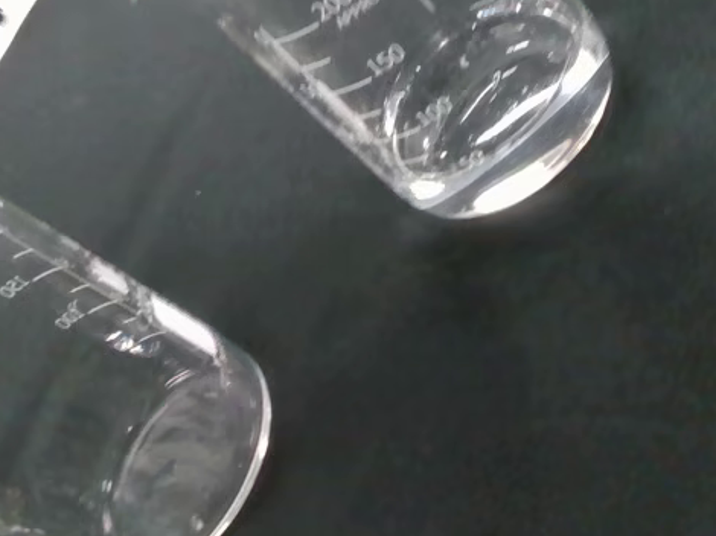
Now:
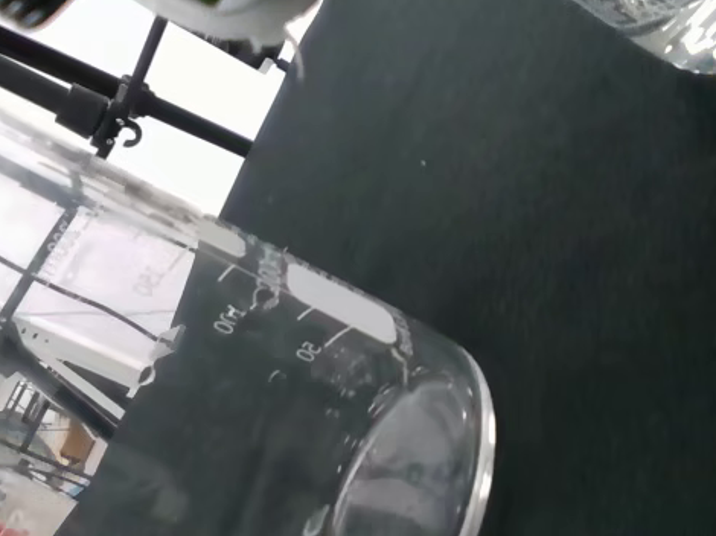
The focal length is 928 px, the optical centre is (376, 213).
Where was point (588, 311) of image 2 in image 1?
[340, 340]
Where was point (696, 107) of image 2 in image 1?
[418, 223]
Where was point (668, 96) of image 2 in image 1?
[401, 208]
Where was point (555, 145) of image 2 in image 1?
[318, 215]
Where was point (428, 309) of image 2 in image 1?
[208, 314]
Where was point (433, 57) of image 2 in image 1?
[204, 94]
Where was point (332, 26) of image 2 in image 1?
[77, 6]
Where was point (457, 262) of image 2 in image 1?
[234, 282]
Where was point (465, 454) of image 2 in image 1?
[253, 425]
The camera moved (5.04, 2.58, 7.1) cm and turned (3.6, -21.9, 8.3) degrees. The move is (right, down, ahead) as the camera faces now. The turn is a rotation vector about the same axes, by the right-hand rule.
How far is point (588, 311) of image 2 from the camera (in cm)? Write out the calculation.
In image 1: (340, 340)
Lens distortion: small
Corrected for the turn = (340, 340) rotated by (-3.6, 21.9, -8.3) degrees = (734, 388)
Shift in x = 734 - 588 = 146 px
Pixels from centre = 734 - 376 = 358 px
Depth = (focal length · move right - pixels from centre · move ahead) / shift = (928 · 5.04 - 358 · 7.1) / 146 = (4677.12 - 2541.8) / 146 = 2135.32 / 146 = 14.6 cm
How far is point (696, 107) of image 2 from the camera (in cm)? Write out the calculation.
In image 1: (418, 223)
Lens distortion: small
Corrected for the turn = (418, 223) rotated by (-3.6, 21.9, -8.3) degrees = (804, 251)
Shift in y = 251 - 107 = 144 px
Pixels from centre = 251 - 213 = 38 px
Depth = (focal length · move down - pixels from centre · move ahead) / shift = (928 · 2.58 - 38 · 7.1) / 144 = (2394.24 - 269.8) / 144 = 2124.44 / 144 = 14.8 cm
